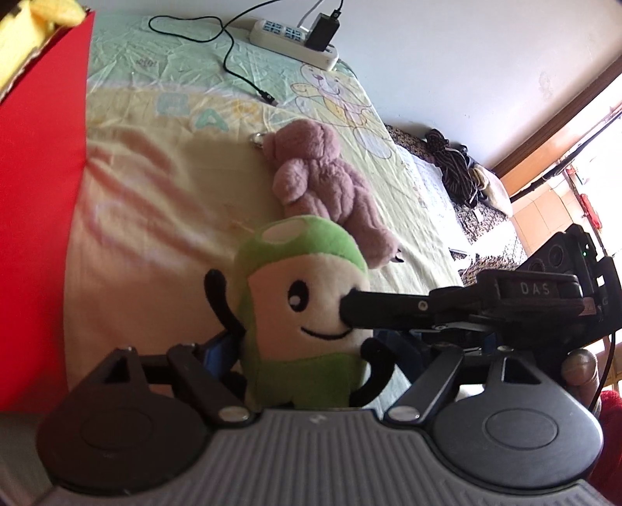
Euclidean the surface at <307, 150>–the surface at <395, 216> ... 141 millimetres.
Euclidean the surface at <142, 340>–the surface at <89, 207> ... 104 millimetres.
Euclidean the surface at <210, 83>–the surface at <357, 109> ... 238 millimetres.
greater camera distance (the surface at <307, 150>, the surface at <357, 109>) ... The surface at <357, 109>.
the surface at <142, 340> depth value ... 140 millimetres.
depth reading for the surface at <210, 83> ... 282 millimetres.
